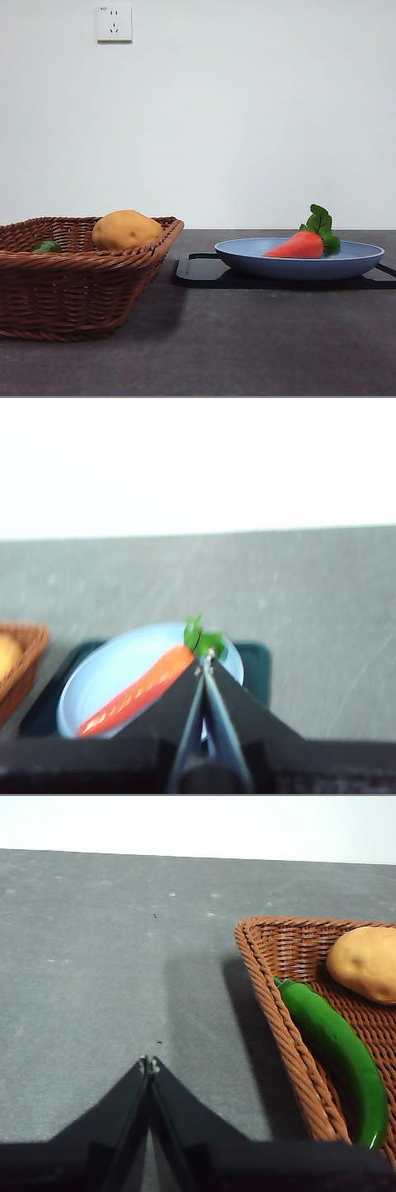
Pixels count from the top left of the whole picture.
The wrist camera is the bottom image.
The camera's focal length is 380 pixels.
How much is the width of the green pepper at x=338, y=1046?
About 31 mm.
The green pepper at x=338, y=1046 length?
About 126 mm.
